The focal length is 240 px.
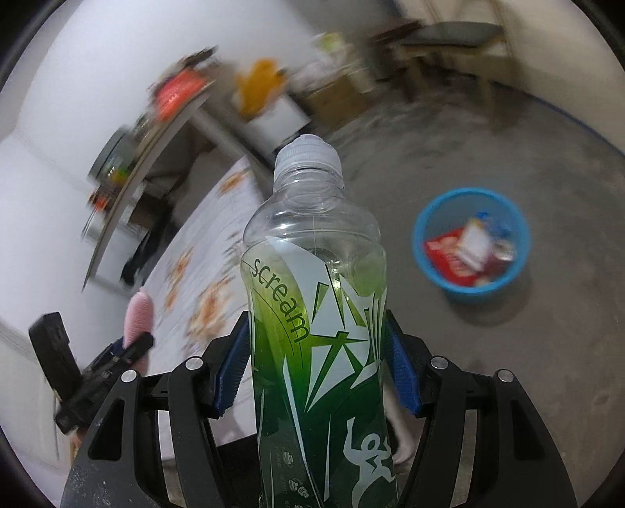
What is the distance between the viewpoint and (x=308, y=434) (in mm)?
71

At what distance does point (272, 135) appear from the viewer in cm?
146.7

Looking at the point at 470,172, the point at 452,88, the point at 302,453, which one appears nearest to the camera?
the point at 302,453

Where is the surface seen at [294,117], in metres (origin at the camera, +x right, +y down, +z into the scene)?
(-0.172, -0.951, 1.425)

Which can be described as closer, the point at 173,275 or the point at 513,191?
the point at 173,275

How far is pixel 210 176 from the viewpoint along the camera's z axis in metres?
1.290

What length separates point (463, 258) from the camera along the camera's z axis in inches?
17.95

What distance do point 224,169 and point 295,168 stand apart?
142.0 centimetres

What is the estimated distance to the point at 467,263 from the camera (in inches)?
17.75

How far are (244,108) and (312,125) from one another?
1.665ft

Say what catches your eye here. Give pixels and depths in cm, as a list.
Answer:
- blue trash basket (471,238): 45.6 cm

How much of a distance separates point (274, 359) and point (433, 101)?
4.142ft

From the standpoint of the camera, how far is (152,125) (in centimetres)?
61.4

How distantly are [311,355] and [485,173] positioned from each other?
34.59 inches

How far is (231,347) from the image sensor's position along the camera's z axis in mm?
86

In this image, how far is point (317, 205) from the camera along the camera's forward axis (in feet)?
0.356

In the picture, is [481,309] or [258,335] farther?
[481,309]

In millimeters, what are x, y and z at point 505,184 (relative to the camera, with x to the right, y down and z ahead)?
(615, -242, 592)
